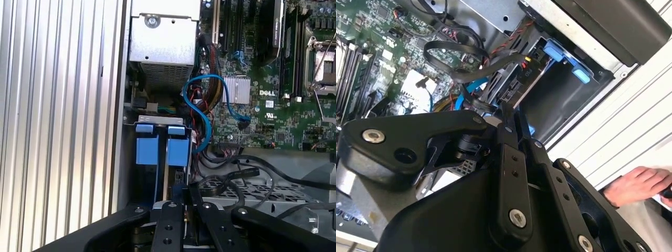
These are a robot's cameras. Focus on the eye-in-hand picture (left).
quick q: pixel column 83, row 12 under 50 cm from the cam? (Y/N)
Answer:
Y
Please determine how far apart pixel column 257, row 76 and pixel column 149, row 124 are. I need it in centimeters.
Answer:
roughly 23.1 cm
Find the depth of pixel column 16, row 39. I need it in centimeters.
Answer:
roughly 35.2 cm
